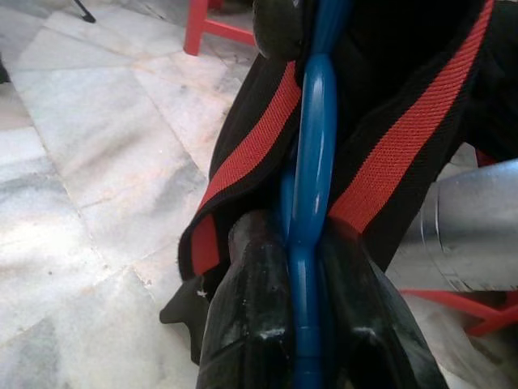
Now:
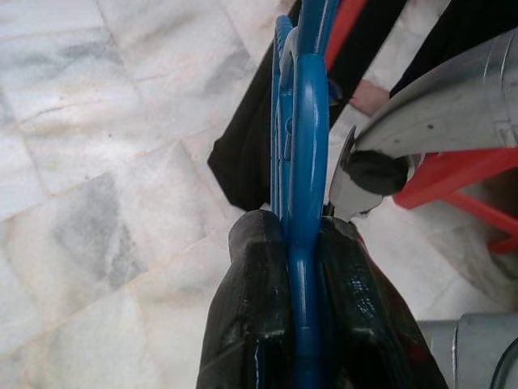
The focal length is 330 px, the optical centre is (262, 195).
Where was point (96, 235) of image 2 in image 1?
out of view
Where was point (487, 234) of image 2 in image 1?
[461, 316]
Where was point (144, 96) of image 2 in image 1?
[89, 224]
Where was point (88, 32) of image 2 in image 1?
[28, 163]
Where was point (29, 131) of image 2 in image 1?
out of view
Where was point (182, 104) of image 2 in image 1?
[131, 227]
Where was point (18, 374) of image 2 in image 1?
out of view
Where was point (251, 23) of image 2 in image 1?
[196, 136]
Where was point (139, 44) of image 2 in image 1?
[83, 169]
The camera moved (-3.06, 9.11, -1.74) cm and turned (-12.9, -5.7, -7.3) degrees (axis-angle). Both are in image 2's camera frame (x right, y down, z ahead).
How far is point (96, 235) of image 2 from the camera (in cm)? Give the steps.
Match in image 1: out of view, so can't triangulate
Depth by eye ≈ 71.8 cm
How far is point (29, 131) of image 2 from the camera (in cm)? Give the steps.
Match in image 1: out of view, so can't triangulate
Depth by eye ≈ 76.8 cm
